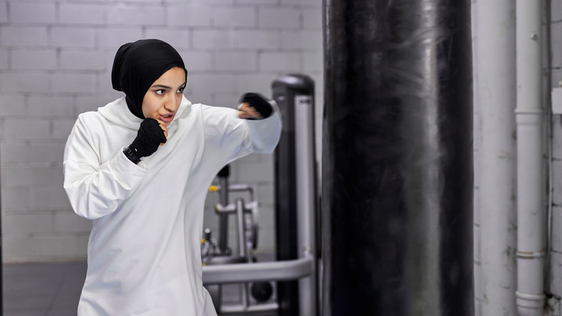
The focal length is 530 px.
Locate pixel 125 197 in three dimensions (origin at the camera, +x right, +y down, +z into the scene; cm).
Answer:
(-29, 7, 99)

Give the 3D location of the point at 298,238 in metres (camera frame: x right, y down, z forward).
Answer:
(0.09, 0.39, 2.60)

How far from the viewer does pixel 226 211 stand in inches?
124

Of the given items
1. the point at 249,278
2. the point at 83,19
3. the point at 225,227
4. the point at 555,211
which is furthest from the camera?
the point at 83,19

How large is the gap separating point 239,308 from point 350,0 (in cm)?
230

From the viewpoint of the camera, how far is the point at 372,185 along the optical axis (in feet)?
3.26

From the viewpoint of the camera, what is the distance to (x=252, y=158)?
4.48 metres

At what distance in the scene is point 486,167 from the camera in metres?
1.99

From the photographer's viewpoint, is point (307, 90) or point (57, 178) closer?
point (307, 90)

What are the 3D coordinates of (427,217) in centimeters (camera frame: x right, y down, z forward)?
(27, 11, 99)

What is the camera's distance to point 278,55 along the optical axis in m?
4.47

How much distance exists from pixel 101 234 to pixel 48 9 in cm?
364

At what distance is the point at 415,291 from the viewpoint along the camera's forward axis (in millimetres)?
998

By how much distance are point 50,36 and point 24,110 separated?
24.1 inches

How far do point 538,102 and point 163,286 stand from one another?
1406 mm

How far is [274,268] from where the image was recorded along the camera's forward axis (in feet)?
7.59

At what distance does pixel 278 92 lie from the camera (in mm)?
2699

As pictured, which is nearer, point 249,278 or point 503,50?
point 503,50

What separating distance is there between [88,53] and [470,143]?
3.78m

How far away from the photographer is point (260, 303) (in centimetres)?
309

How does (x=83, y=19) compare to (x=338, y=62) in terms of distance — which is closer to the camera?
(x=338, y=62)

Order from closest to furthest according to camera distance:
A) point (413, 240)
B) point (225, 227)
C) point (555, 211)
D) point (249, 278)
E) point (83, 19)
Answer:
point (413, 240) → point (555, 211) → point (249, 278) → point (225, 227) → point (83, 19)

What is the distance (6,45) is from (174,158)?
3706mm
